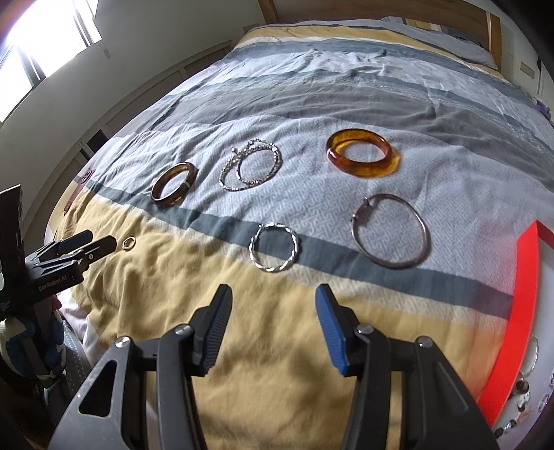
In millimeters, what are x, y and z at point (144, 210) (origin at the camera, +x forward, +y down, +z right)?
(245, -29, -172)

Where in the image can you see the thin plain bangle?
(391, 231)

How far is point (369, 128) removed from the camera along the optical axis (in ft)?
0.734

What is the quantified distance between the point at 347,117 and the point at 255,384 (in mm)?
307

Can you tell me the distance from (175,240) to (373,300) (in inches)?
7.47

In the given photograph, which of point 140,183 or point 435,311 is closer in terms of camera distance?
point 435,311

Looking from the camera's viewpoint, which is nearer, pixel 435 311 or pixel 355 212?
pixel 435 311

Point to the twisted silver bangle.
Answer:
(275, 246)

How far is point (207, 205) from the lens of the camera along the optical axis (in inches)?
8.59

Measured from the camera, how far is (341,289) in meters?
0.139

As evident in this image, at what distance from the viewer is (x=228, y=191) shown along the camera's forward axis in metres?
0.221

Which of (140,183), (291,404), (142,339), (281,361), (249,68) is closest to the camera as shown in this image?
(291,404)

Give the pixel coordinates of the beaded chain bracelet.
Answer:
[250,170]

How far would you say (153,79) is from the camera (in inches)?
39.73

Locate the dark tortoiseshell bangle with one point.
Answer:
[172,184]

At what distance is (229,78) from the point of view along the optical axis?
51.2cm

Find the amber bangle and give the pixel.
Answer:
[362, 154]

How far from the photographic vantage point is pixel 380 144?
8.02 inches

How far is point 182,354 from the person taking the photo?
0.061 metres

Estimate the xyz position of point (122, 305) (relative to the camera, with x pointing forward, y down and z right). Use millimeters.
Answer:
(161, 71, -149)

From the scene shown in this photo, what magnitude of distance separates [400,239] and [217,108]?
402mm

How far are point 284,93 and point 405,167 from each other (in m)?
0.270
